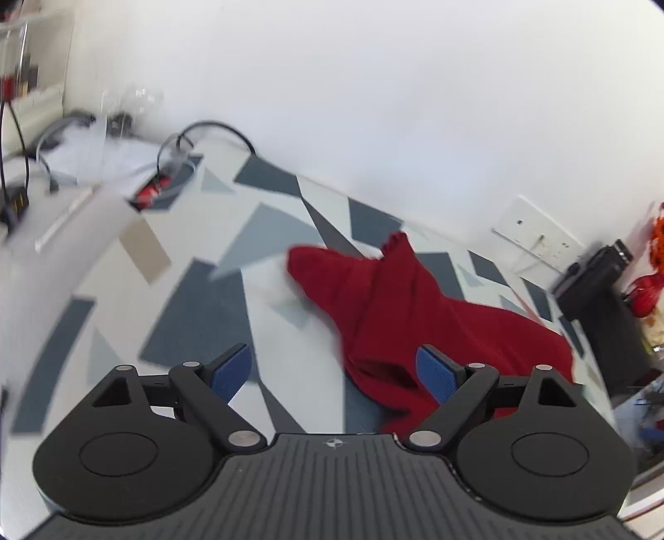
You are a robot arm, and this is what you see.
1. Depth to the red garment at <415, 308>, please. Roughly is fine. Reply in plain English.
Close to 309 mm.
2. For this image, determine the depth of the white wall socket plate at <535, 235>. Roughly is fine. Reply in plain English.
Approximately 563 mm.
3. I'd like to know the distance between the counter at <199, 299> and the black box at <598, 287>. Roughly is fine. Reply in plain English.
Somewhere around 819 mm.
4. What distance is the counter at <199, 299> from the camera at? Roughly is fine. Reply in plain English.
I'd say 283 mm.
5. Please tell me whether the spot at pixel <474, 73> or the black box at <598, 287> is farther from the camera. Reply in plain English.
The black box at <598, 287>, by depth.
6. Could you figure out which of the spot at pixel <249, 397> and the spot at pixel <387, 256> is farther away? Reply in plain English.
My answer is the spot at pixel <387, 256>.
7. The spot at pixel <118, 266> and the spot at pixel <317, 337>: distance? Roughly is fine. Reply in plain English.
It's about 216 mm.
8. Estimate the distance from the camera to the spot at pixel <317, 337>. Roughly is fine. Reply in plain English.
It's roughly 306 mm from the lens.
